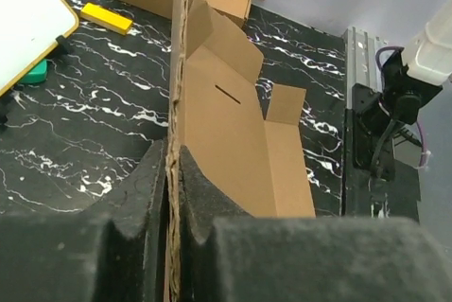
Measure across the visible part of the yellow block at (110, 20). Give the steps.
Physical size ≈ 9.0 cm
Opposite edges: (82, 8), (129, 28)
Size in the image = √((129 - 82)² + (28 - 8)²) = 51 px
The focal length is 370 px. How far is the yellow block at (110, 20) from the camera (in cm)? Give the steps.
Distance = focal length × physical size / size in the image = 370 × 9.0 / 51 = 65.3 cm
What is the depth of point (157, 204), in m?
0.088
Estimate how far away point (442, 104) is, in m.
0.749
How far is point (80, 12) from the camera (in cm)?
64.6
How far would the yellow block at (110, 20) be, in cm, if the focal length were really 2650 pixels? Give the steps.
Distance = focal length × physical size / size in the image = 2650 × 9.0 / 51 = 467.6 cm
